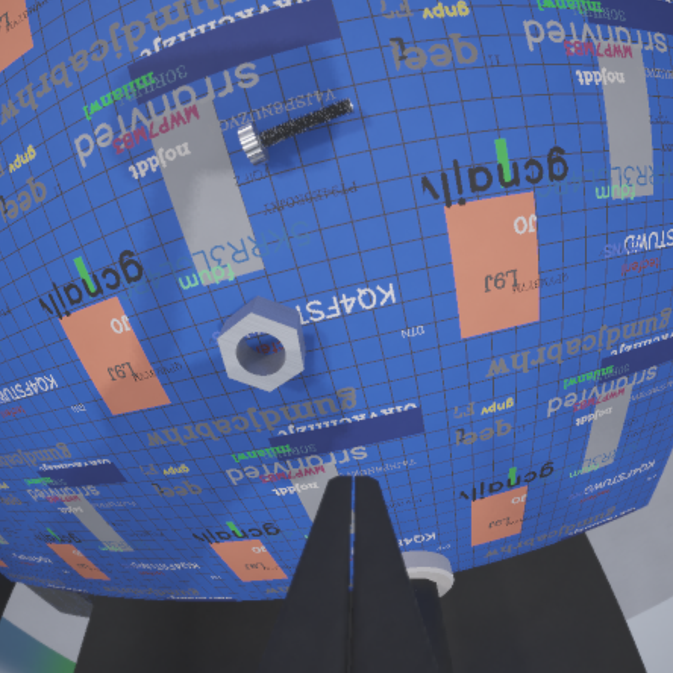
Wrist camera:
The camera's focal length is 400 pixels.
Find the distance between the bolt located at (278, 134) and the camera. (in inches) It's about 5.9 inches away.
Find the distance between point (572, 281) and the camera. (in inches) It's about 7.7 inches away.
Find the distance between the nut located at (258, 363) and the camera. (in inches) It's about 8.0 inches away.
Find the distance between point (155, 75) and the camera. (in inches) It's about 5.6 inches away.
Find the distance between point (552, 3) and the camera. (in inches) It's about 4.9 inches away.
